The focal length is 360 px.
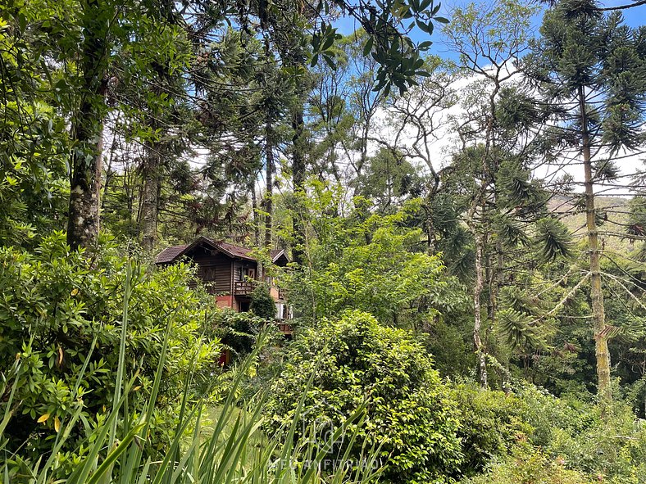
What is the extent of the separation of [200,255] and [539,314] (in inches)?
542

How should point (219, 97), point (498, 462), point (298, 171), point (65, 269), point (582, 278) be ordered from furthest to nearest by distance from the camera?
point (298, 171)
point (582, 278)
point (219, 97)
point (498, 462)
point (65, 269)

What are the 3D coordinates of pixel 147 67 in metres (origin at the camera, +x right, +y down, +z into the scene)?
(-1.15, -1.14, 2.39)

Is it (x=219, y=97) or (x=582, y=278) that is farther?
(x=582, y=278)

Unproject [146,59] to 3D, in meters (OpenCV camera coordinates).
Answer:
(-1.07, -1.11, 2.21)

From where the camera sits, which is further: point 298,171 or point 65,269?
point 298,171

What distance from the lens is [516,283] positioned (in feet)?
50.2

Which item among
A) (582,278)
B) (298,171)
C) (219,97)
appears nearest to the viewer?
(219,97)

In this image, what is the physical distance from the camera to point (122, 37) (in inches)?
72.7

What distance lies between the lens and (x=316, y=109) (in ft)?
46.5

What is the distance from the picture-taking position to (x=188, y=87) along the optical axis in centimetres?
676

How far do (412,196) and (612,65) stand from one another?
7.14 meters

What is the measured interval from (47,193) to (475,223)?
37.6ft

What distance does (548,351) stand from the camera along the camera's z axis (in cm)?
1595

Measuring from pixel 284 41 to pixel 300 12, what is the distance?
0.87 ft

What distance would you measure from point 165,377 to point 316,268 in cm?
672

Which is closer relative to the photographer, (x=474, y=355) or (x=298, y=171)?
(x=474, y=355)

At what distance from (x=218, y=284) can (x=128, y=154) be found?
8234mm

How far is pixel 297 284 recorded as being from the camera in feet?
28.1

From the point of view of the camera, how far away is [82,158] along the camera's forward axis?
2162mm

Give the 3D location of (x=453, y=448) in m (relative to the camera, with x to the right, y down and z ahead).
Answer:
(1.62, 2.56, 4.52)

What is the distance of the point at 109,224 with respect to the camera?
10.5m

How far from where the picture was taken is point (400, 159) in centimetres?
1480
